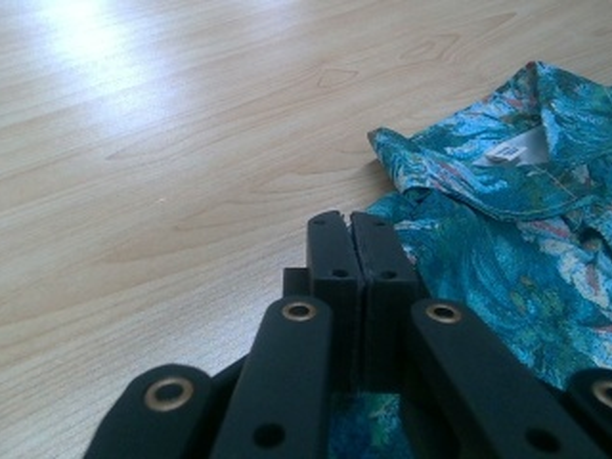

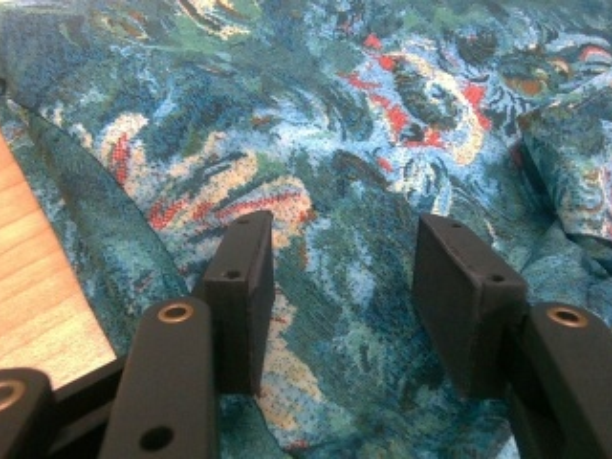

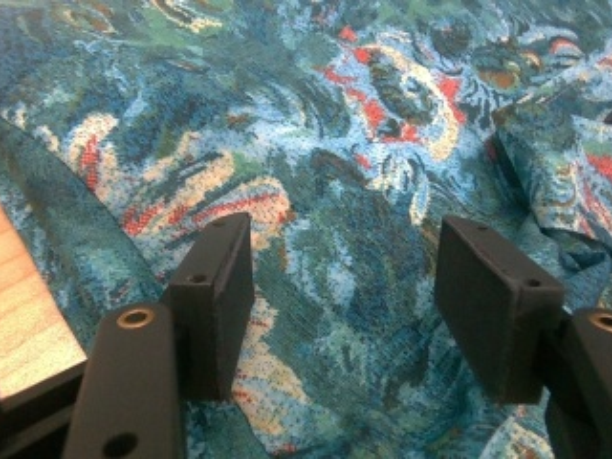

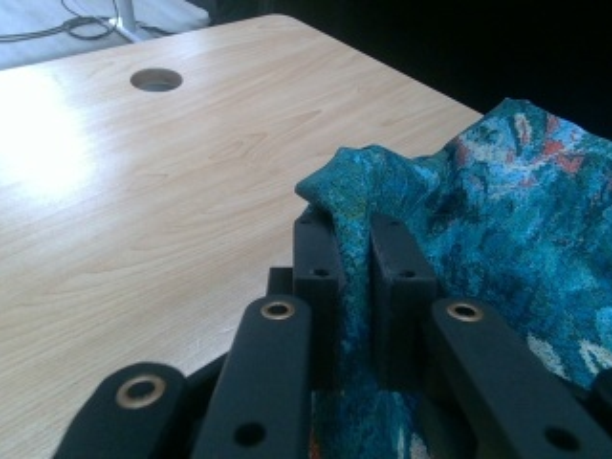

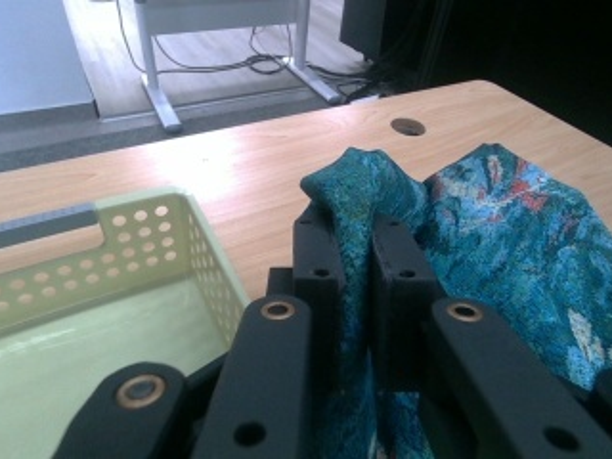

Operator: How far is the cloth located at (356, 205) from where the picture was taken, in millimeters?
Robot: roughly 104 mm
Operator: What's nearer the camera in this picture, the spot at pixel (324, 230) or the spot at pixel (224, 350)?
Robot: the spot at pixel (324, 230)
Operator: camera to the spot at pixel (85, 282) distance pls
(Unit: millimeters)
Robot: roughly 310 mm
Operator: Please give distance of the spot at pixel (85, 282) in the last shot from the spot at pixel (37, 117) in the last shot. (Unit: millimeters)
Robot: roughly 1589 mm
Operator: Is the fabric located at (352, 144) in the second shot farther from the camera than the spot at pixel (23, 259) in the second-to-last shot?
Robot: no
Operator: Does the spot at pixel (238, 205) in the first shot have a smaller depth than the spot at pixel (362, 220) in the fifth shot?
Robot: no
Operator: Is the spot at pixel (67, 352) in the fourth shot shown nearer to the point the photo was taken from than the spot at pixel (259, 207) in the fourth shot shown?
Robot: yes
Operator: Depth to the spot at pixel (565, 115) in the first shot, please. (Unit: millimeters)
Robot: roughly 216 mm
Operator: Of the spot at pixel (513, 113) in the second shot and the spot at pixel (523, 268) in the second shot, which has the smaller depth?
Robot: the spot at pixel (523, 268) in the second shot
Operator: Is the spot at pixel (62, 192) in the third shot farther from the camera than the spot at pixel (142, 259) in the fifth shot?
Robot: no
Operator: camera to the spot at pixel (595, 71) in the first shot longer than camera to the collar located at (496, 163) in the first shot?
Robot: yes
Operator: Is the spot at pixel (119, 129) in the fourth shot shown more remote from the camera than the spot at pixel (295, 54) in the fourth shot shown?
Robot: no
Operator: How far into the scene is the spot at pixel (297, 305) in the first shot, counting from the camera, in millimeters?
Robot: roughly 76 mm
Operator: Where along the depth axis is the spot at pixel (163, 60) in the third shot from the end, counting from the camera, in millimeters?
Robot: roughly 119 mm
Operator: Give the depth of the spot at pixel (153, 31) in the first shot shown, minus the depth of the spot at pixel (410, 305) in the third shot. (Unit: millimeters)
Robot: 155 mm
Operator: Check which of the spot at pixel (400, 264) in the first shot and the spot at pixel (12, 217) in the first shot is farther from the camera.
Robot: the spot at pixel (12, 217) in the first shot
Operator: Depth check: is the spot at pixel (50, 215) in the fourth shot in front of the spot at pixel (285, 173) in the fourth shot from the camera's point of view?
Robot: yes
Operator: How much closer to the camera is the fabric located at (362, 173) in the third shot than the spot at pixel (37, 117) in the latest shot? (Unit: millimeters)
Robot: 1438 mm
